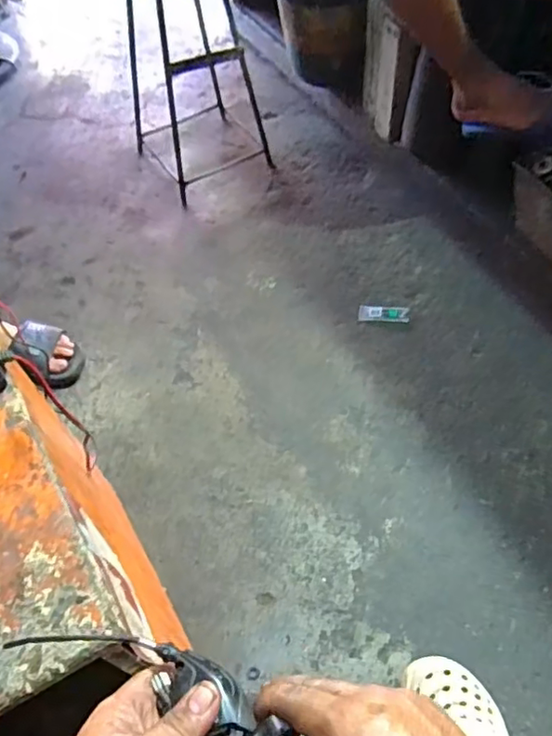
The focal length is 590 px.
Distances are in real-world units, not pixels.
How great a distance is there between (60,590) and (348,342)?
2.741 feet

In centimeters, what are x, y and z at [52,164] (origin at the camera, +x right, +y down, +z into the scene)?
(-58.7, -52.4, 170.9)

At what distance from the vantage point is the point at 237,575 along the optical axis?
3.064 ft

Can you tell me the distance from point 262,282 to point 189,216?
297mm

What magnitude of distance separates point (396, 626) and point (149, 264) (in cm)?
96.4

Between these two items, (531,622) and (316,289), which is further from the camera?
(316,289)

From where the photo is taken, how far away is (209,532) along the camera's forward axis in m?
0.988

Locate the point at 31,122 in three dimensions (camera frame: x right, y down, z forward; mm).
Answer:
(-684, -676, 1839)

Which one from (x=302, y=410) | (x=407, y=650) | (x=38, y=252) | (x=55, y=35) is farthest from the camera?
(x=55, y=35)

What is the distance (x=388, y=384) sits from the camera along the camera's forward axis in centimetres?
114.2

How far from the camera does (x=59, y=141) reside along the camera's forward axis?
176.2cm

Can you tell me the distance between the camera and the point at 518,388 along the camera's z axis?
1122 mm

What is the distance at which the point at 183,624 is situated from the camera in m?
0.888

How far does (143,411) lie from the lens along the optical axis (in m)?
1.166

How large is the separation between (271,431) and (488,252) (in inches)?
25.84

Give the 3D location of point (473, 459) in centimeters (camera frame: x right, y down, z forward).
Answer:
(35.4, 16.5, 103.4)

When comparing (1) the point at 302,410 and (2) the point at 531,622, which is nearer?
(2) the point at 531,622

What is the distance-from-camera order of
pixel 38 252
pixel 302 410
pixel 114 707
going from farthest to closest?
pixel 38 252, pixel 302 410, pixel 114 707

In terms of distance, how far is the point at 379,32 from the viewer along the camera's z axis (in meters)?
1.346

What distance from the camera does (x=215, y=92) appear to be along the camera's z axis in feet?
5.809

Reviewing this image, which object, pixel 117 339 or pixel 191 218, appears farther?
pixel 191 218

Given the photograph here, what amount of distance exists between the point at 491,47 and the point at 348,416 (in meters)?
1.164

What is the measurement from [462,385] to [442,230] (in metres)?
0.442
